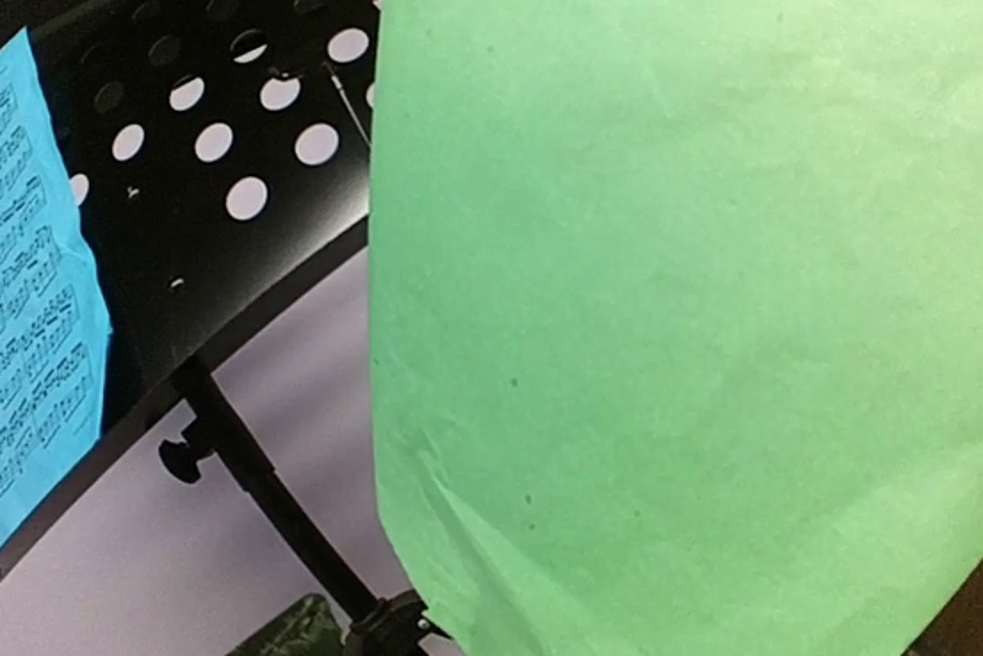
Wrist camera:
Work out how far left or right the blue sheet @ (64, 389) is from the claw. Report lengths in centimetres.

25.1 cm left.

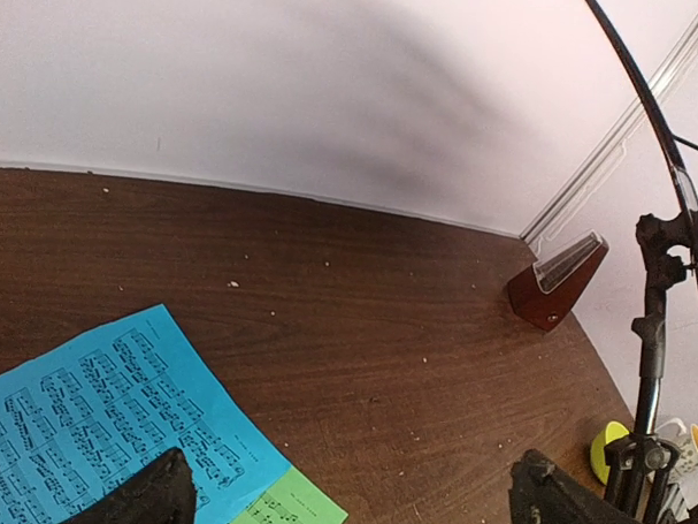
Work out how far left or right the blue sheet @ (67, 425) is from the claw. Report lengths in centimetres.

23.1 cm left.

